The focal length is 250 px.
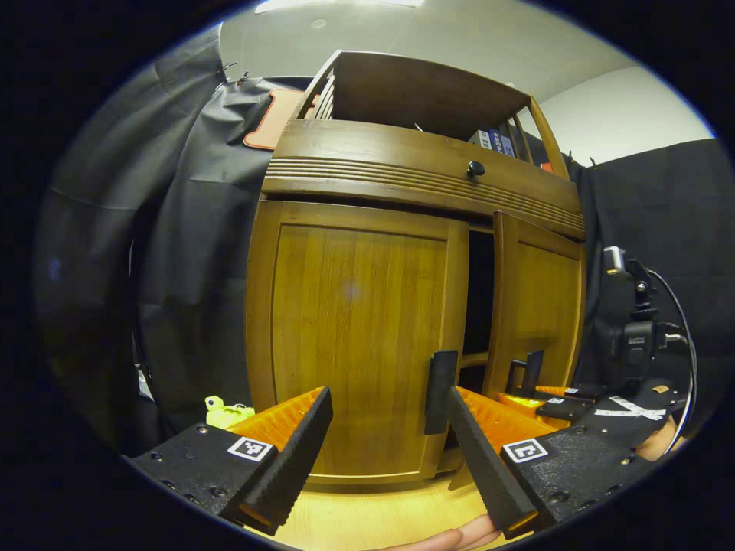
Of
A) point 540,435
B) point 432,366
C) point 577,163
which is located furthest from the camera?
point 577,163

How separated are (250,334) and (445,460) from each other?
1.259 feet

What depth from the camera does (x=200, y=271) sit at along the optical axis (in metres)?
0.531

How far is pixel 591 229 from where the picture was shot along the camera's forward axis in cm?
77.3

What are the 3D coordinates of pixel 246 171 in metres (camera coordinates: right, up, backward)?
(-0.360, 0.341, -0.595)

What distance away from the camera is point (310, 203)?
0.931 feet

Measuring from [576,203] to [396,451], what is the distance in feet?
1.995

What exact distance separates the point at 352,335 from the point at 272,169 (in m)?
0.261

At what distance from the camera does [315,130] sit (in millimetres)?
294

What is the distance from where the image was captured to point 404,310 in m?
0.291

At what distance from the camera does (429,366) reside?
0.902ft

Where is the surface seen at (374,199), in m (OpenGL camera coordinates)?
(0.007, 0.107, -0.290)

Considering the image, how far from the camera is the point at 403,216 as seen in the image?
29.7 centimetres

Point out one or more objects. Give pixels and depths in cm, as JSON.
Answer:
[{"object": "shoe cabinet", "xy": [363, 321], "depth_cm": 28.4}]

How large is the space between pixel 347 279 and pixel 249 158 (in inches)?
24.14

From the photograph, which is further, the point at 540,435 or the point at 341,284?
the point at 341,284

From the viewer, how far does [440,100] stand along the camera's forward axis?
535 millimetres

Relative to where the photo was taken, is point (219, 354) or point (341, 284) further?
point (219, 354)
